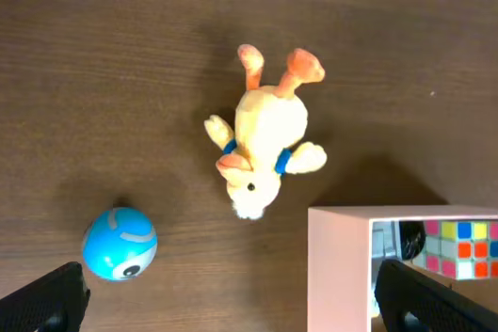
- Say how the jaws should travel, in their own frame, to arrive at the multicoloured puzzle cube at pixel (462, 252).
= Right by 8.8 in, down by 5.1 in and forward by 6.2 in
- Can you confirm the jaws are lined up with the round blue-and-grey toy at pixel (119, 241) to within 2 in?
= Nope
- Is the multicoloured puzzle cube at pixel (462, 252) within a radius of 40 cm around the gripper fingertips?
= Yep
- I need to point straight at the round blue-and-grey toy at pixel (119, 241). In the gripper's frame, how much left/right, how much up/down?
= Left by 3.5 in and down by 3.2 in
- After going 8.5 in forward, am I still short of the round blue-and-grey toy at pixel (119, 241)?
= Nope
